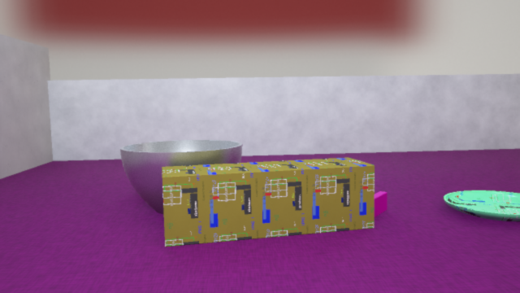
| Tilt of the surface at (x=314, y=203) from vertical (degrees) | 0 |
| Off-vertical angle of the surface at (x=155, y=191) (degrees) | 29 |
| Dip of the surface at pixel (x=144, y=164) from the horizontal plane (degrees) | 81 |
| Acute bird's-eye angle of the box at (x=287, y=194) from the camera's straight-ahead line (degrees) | 77 |
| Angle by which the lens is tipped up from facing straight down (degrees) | 84 |
